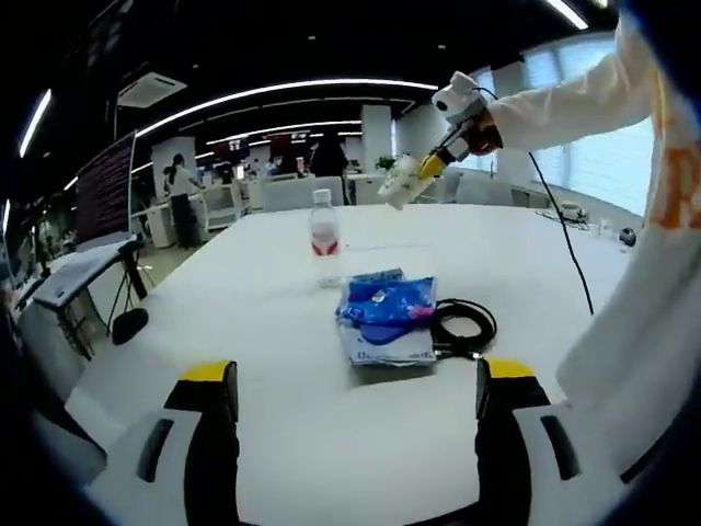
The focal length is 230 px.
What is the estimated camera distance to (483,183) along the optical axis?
4.885ft

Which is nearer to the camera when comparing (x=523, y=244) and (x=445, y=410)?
(x=445, y=410)

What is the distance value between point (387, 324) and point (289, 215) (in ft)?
2.820

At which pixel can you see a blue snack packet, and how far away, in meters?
(387,313), 0.313 meters

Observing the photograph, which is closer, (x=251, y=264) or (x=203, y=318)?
(x=203, y=318)

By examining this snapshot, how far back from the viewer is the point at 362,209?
3.505 feet

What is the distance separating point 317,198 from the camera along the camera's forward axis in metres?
0.382

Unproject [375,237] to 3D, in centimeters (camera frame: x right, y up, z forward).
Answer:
(5.3, 6.9, 69.0)

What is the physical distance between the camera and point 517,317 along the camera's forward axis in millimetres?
309

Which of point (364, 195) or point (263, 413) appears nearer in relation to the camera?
point (263, 413)

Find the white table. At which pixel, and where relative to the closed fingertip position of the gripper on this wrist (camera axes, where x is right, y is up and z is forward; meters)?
(219,295), offset (-0.278, -0.020, 0.284)

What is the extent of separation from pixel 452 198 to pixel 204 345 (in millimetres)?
2846

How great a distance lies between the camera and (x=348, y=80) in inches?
132.64

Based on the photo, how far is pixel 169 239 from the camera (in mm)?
3003

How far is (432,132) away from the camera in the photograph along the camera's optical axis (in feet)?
14.635

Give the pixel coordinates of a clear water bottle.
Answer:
(323,233)

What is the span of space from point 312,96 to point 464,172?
3809mm

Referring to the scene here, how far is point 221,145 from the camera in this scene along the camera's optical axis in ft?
9.625

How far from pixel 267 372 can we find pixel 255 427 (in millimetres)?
81

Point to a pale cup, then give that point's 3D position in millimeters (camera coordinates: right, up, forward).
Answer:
[399,182], at (69, 127, 360)

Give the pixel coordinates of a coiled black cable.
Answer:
[464,327]

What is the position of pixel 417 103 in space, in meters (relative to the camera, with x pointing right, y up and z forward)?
(1.553, 4.016, 4.802)

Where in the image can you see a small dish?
(571, 209)
